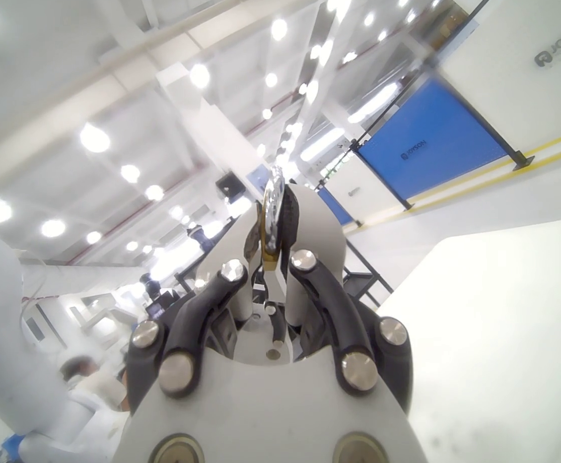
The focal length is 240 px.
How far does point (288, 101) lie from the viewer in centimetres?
614.3

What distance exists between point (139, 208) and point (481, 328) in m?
6.901

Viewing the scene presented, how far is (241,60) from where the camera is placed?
4192mm

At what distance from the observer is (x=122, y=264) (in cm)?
714.4

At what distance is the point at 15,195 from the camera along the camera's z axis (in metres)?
3.525

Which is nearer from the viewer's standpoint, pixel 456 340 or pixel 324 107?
pixel 456 340

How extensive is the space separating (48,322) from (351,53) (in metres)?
9.554

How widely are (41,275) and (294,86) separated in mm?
7086

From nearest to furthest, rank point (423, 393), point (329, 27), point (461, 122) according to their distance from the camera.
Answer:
1. point (423, 393)
2. point (461, 122)
3. point (329, 27)

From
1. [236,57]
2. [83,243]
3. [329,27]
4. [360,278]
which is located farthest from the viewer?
[83,243]

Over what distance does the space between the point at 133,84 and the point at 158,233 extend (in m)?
4.817

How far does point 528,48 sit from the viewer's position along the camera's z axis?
52.33 inches

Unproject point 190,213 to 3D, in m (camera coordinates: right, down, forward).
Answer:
(-2.651, -0.506, 7.004)

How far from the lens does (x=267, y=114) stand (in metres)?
6.034

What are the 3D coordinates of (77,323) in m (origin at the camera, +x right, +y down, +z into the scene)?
(-4.833, 2.198, 5.639)

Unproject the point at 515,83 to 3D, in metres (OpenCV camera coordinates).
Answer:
(1.684, -1.043, 1.532)

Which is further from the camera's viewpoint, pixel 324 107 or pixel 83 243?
pixel 324 107

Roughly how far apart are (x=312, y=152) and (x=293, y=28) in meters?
3.151

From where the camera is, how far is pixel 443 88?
6.332 feet

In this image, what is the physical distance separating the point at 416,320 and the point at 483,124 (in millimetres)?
2285

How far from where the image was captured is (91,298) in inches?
248.02

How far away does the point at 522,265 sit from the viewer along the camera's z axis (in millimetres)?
379

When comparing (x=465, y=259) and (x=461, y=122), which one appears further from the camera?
(x=461, y=122)
